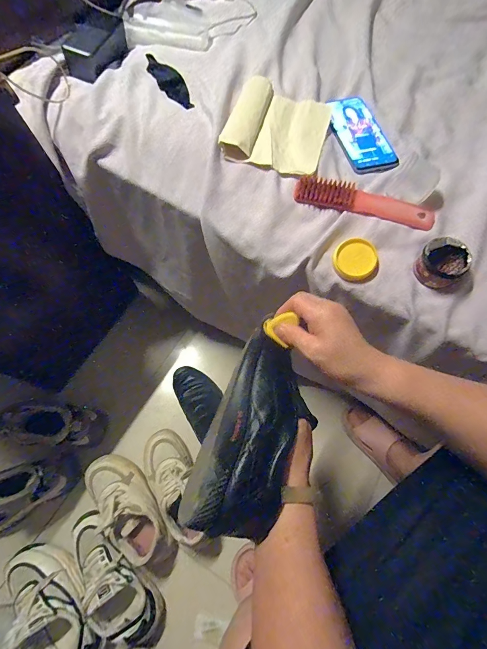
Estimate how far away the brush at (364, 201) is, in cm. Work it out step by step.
Edge pixels: (295, 187), (434, 217)
Real size across the line of sight ~ 19.9 cm
Size in pixels = sqrt((434 - 295)**2 + (217 - 187)**2) = 142 px
Focal length ~ 320 px
Depth = focal length * real size / size in pixels = 320 * 19.9 / 142 = 44.8 cm
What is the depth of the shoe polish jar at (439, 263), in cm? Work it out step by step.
Edge pixels: (414, 264), (471, 264)
Real size across the line of sight ~ 7.2 cm
Size in pixels = 471 - 414 = 57 px
Depth = focal length * real size / size in pixels = 320 * 7.2 / 57 = 40.4 cm
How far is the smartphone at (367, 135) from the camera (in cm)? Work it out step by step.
Edge pixels: (342, 98), (380, 172)
Real size across the line of sight ~ 13.2 cm
Size in pixels = sqrt((380 - 342)**2 + (172 - 98)**2) = 83 px
Depth = focal length * real size / size in pixels = 320 * 13.2 / 83 = 50.9 cm
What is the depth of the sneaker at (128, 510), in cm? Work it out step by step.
Edge pixels: (106, 455), (153, 563)
Real size across the line of sight ~ 24.9 cm
Size in pixels = sqrt((153 - 106)**2 + (563 - 455)**2) = 118 px
Depth = focal length * real size / size in pixels = 320 * 24.9 / 118 = 67.5 cm
